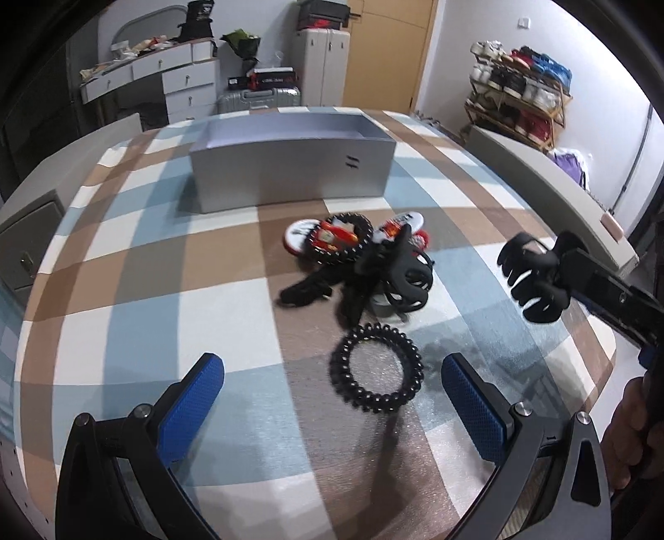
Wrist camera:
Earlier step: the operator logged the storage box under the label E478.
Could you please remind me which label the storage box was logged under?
The storage box was logged under the label E478.
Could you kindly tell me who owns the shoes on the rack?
Sorry, the photo can't tell me that.
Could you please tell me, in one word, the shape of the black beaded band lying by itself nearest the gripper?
Round
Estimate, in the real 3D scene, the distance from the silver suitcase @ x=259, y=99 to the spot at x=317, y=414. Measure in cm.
149.5
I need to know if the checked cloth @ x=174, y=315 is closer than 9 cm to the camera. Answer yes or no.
No
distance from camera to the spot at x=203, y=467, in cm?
9.4
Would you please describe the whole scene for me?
A gripper with blue pads reaches over a table covered in a checked cloth of brown, blue and white. An open grey box stands towards the back, with a pile of black and red items and a separate black beaded band in front of it. Behind the table are a wooden door, some luggage, a white desk and a rack of shoes.
